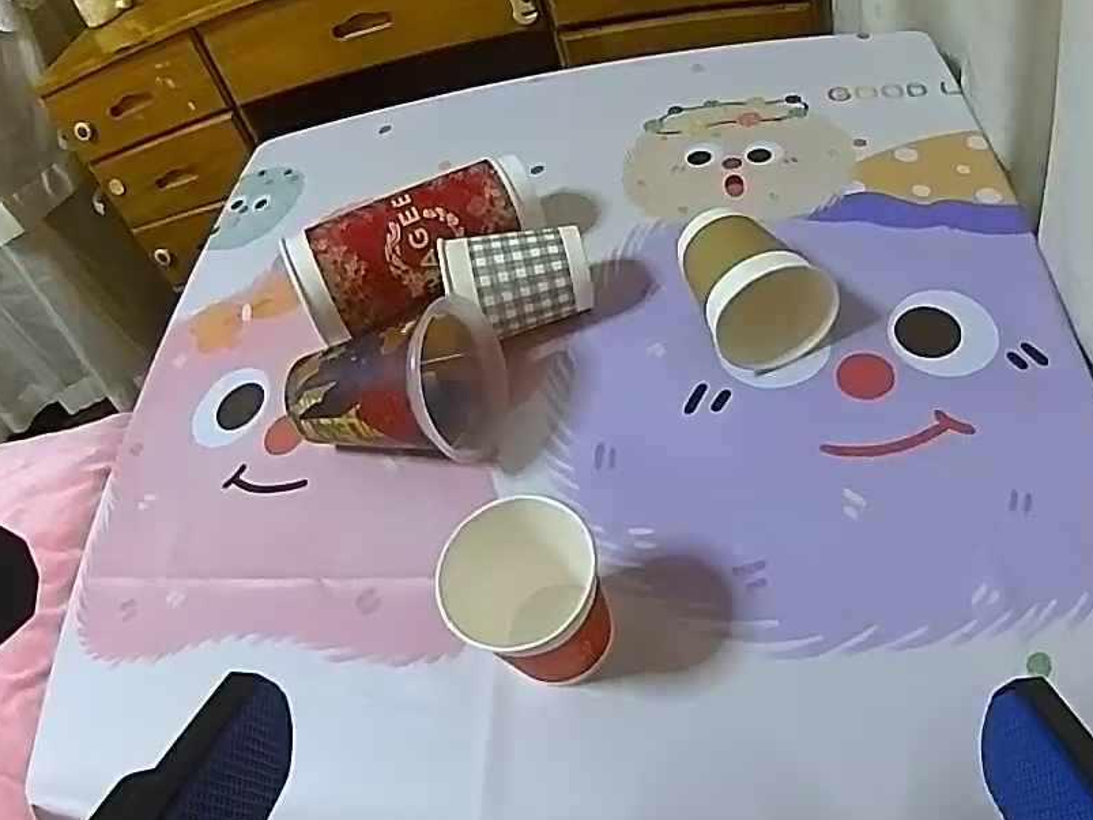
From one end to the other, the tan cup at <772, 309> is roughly 10.2 cm.
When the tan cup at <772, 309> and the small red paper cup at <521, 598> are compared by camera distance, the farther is the tan cup.
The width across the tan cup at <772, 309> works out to 6.6 cm.
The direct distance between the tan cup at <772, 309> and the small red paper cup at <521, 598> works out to 22.5 cm.
